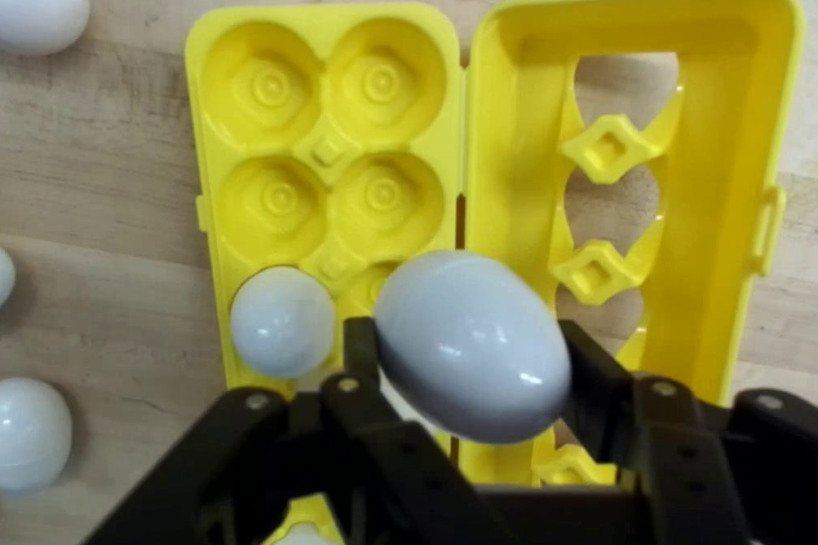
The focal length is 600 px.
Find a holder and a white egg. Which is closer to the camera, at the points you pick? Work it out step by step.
Holder: pixel (328, 152), depth ≈ 23.3 cm
White egg: pixel (457, 326), depth ≈ 14.4 cm
Depths: 14.4 < 23.3
Closer to the camera: white egg
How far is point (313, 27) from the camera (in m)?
0.221
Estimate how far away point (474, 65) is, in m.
0.223
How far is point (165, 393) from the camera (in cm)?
31.1
